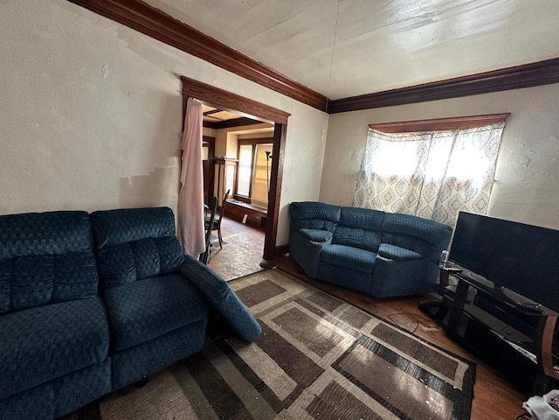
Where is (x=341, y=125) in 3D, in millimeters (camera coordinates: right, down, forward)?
(1006, -1376, 3703)

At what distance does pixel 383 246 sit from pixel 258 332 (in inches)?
74.7

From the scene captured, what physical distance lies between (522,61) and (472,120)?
1.92ft

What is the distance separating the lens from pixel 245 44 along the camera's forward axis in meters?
2.25

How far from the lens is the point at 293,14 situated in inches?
69.2

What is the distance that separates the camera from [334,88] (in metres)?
3.21

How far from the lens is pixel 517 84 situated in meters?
2.28

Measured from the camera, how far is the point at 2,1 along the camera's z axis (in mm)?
1415

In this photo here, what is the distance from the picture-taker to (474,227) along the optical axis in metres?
2.19

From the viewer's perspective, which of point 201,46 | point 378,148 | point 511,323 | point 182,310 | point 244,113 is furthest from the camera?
point 378,148

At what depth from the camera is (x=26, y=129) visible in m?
1.57

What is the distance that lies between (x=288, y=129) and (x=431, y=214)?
224 centimetres

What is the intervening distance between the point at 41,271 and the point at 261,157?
4686 mm

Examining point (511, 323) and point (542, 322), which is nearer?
point (542, 322)

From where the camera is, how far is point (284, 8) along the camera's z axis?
67.0 inches

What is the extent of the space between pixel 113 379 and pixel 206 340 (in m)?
0.65

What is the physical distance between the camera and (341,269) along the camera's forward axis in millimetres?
2779

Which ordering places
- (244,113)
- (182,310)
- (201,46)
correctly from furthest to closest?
(244,113), (201,46), (182,310)

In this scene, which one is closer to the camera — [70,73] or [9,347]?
[9,347]

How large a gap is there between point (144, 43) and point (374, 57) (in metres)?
2.14

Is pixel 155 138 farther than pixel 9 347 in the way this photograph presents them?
Yes

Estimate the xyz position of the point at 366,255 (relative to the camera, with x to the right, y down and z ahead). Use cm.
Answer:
(106, 56, 278)

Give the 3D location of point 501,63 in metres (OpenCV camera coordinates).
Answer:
(2.15, -1.42, 2.20)
